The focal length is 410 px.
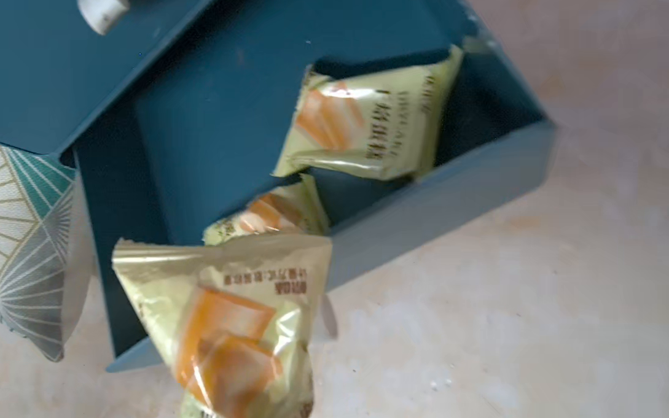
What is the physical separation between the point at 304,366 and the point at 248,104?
17.0 centimetres

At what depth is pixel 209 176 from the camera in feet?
0.777

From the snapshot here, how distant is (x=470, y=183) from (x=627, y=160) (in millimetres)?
144

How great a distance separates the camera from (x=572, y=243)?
24.0cm

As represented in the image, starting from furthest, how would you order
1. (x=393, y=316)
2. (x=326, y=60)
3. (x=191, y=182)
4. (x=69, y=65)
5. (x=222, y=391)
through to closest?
(x=393, y=316)
(x=191, y=182)
(x=326, y=60)
(x=69, y=65)
(x=222, y=391)

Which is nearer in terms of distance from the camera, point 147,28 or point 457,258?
point 147,28

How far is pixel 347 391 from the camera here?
10.42 inches

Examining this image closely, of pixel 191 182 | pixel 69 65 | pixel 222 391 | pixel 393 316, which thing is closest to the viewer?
pixel 222 391

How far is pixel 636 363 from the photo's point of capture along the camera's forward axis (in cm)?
22.1

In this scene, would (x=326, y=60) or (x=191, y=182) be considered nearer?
(x=326, y=60)

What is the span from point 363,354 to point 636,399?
12.7cm

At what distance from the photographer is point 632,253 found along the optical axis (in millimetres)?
231

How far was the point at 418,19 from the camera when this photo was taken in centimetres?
20.6

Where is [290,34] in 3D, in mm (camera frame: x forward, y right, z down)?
(230, -26, -89)

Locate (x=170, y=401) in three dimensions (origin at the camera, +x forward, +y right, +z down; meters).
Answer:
(0.314, -0.135, 0.148)

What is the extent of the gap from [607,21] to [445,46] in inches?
4.42

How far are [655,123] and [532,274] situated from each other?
8.6 cm

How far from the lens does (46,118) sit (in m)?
0.172

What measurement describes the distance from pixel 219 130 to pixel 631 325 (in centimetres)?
22.5

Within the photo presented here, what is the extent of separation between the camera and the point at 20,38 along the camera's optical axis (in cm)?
14.0

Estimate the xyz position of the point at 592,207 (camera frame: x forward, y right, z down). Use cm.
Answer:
(24.1, 12.5, 0.0)

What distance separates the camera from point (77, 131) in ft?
0.607

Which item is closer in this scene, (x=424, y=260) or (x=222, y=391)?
(x=222, y=391)
